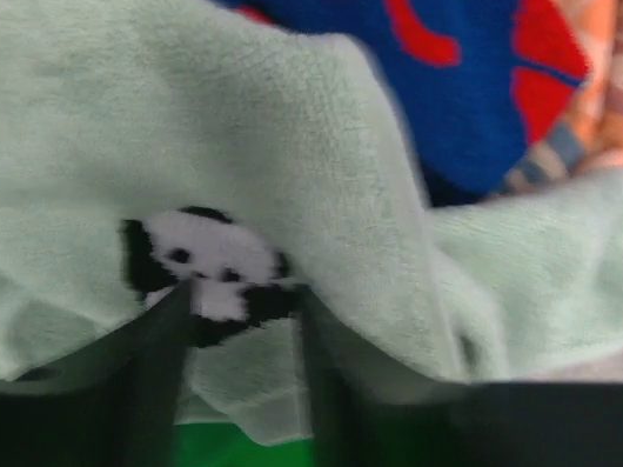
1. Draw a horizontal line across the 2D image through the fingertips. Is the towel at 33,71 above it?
Yes.
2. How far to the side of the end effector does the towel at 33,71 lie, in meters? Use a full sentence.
Measured left/right from the fingertips, the towel at 33,71 sits 0.043m to the left.
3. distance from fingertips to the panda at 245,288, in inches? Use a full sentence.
From the fingertips, the distance to the panda at 245,288 comes to 0.6in.
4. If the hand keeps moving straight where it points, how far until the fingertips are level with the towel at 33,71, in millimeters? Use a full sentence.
The forward distance from the fingertips along the approach axis to the towel at 33,71 is 7mm.
